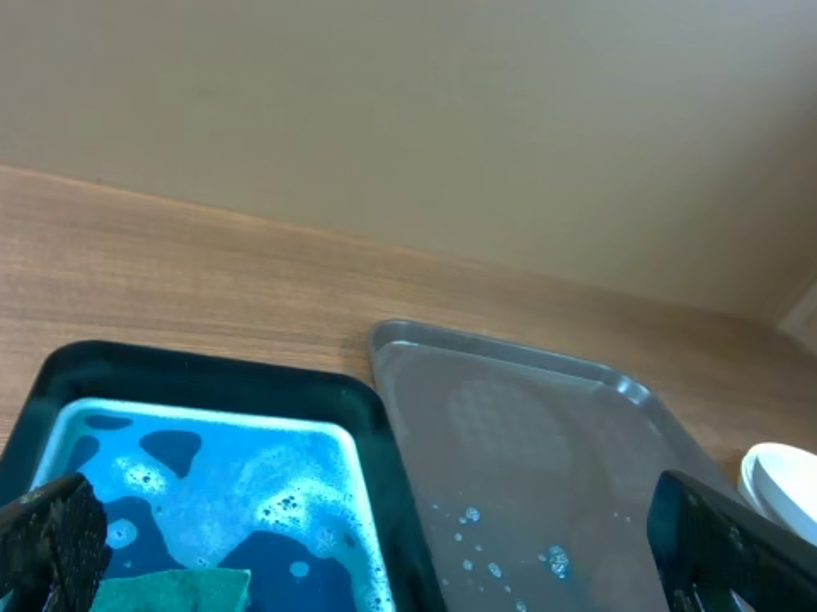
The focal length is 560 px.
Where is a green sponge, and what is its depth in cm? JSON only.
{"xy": [179, 589], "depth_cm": 21.2}
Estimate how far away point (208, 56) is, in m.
0.52
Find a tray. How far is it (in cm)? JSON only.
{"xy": [235, 456], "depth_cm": 31.4}
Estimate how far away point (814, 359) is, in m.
0.86
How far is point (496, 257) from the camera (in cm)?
73.3
